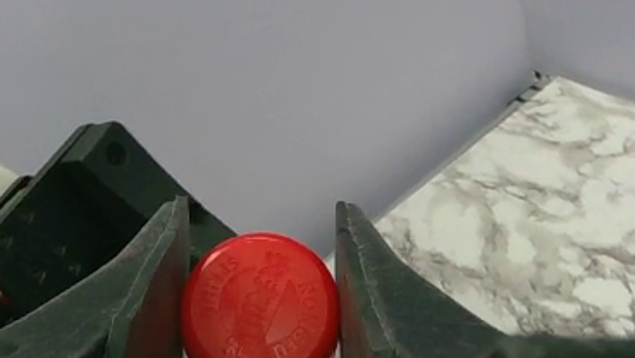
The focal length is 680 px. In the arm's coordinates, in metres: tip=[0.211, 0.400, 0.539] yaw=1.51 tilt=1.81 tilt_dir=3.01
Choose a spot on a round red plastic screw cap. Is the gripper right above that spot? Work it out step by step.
Round red plastic screw cap: pixel (260, 320)
Spot straight below the gripper: below the image
Error right in the image ≈ 0.002 m
Error up in the image ≈ -0.033 m (as if seen from straight overhead; perspective puts the point's pixel above the landing spot)
Image right, in the arm's axes = (cos(yaw), sin(yaw)) = (cos(1.51), sin(1.51)) = (0.061, 0.998)
Image up, in the arm's axes = (-sin(yaw), cos(yaw)) = (-0.998, 0.061)
Move = error right × image right + error up × image up = 0.002 × (0.061, 0.998) + (-0.033) × (-0.998, 0.061) = (0.033, 0.000) m
Goal = tip + move = (0.211, 0.400) + (0.033, 0.000) = (0.244, 0.400) m
Length of the move = √(0.033² + 0.000²) = 0.033 m
Lined up (within 0.02 m)? 0.033 ≥ 0.02, so no
